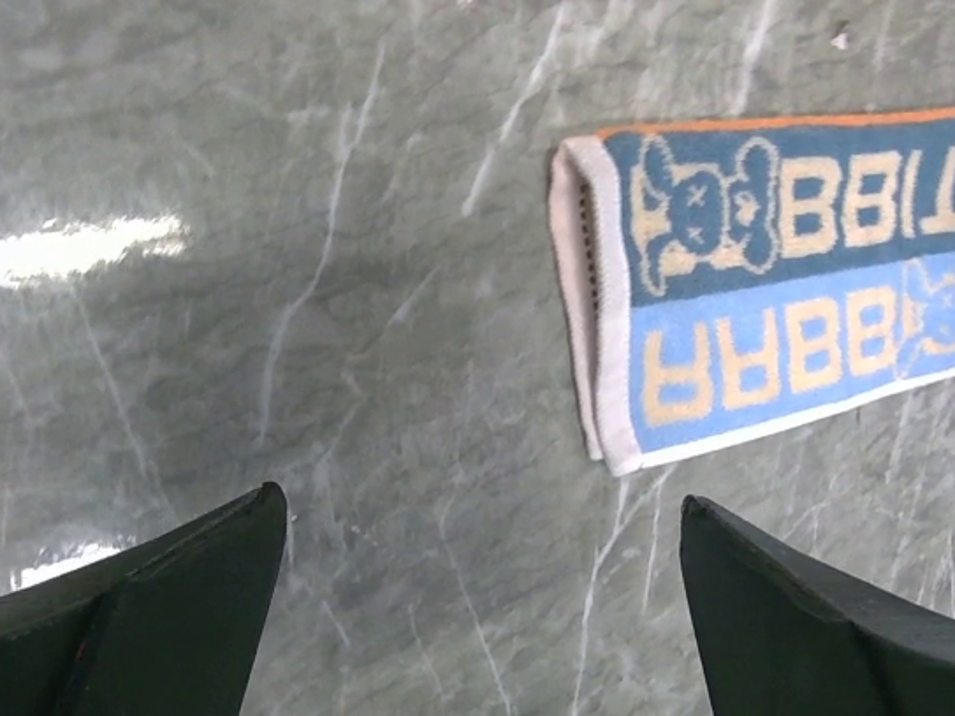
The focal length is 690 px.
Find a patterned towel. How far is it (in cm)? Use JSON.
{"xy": [769, 273], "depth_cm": 29.2}
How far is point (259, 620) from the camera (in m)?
0.136
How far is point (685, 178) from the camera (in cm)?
26.2
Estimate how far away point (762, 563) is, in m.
0.103
